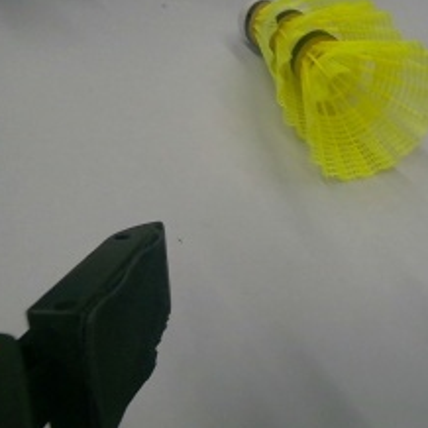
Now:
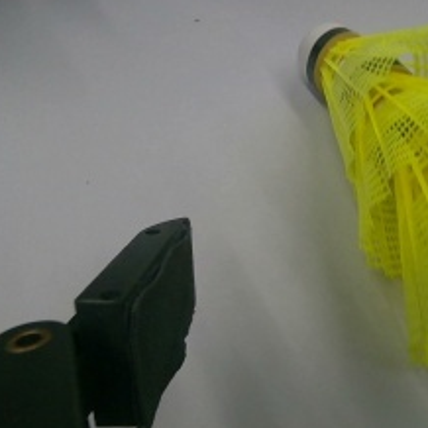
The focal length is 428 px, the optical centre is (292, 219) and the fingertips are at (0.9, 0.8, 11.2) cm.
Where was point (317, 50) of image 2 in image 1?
[249, 16]
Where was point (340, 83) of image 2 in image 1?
[267, 32]
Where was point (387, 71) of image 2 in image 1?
[295, 18]
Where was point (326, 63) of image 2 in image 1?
[256, 22]
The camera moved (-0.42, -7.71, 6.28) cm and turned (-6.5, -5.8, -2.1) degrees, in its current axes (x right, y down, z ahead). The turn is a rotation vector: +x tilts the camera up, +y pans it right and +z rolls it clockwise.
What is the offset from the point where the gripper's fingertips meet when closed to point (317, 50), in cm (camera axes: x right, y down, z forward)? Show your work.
Match in image 1: (249, 16)
Lens distortion: small
With the camera's turn undone = (249, 16) rotated by (6.5, 5.8, 2.1) degrees = (300, -47)
Shift in y = -47 - 50 = -97 px
Pixels from centre = -47 - 219 = -266 px
Depth = (focal length × move down - pixels from centre × move ahead) / shift = (428 × (-7.71) - (-266) × 6.28) / (-97) = (-3299.88 - (-1670.48)) / (-97) = -1629.4 / (-97) = 16.8 cm
Right of the camera = (x - centre x) × depth / focal length = (317 - 292) × 16.8 / 428 = 1.0 cm
Down from the camera = (y - centre y) × depth / focal length = (50 - 219) × 16.8 / 428 = -6.6 cm
From the fingertips = (right, down, depth) - fingertips = (1.0, -6.6, 16.8) - (0.9, 0.8, 11.2) = (0.1, -7.4, 5.6) cm
Would closing now pinch that exact spot? no
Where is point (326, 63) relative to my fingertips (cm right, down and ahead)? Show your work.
Match in image 1: (256, 22)
Lens distortion: small
With the camera's turn undone = (256, 22) rotated by (6.5, 5.8, 2.1) degrees = (307, -40)
Shift in y = -40 - 63 = -103 px
Pixels from centre = -40 - 219 = -259 px
Depth = (focal length × move down - pixels from centre × move ahead) / shift = (428 × (-7.71) - (-259) × 6.28) / (-103) = (-3299.88 - (-1626.52)) / (-103) = -1673.36 / (-103) = 16.2 cm
Right of the camera = (x - centre x) × depth / focal length = (326 - 292) × 16.2 / 428 = 1.3 cm
Down from the camera = (y - centre y) × depth / focal length = (63 - 219) × 16.2 / 428 = -5.9 cm
From the fingertips = (right, down, depth) - fingertips = (1.3, -5.9, 16.2) - (0.9, 0.8, 11.2) = (0.4, -6.7, 5.0) cm
Would closing now pinch that exact spot? no
